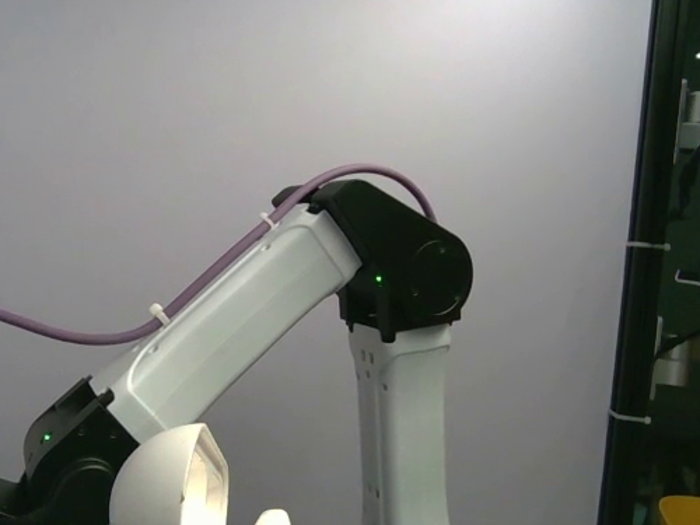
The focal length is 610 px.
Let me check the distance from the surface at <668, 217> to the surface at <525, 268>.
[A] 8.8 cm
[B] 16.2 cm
[B] 16.2 cm
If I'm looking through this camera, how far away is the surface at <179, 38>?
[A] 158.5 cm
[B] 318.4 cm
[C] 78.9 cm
[C] 78.9 cm
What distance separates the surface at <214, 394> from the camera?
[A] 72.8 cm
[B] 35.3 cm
[B] 35.3 cm
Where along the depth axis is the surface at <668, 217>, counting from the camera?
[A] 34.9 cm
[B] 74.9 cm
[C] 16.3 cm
[B] 74.9 cm
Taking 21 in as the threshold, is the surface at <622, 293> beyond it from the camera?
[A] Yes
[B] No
[A] Yes
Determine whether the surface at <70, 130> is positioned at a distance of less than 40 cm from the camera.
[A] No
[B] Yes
[A] No
